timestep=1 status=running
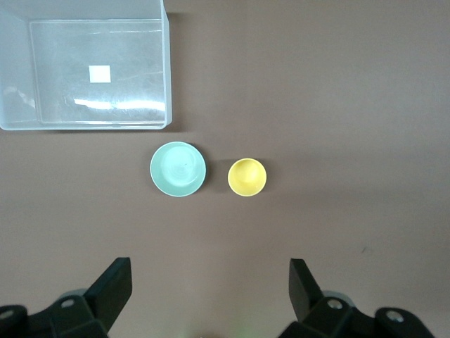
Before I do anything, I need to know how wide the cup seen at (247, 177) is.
8.3 cm
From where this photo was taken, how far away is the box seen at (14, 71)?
55.2 cm
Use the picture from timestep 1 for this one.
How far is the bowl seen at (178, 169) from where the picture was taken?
62.6 cm
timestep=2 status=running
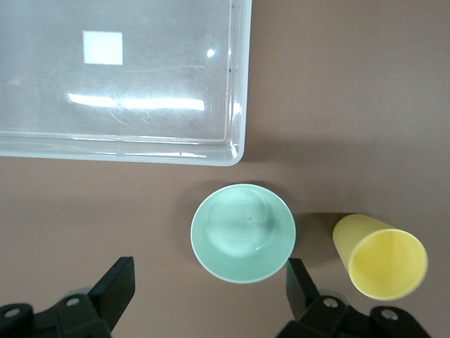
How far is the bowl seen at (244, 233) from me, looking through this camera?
35.4 cm
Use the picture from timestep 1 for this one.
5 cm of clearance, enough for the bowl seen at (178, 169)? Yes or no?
no
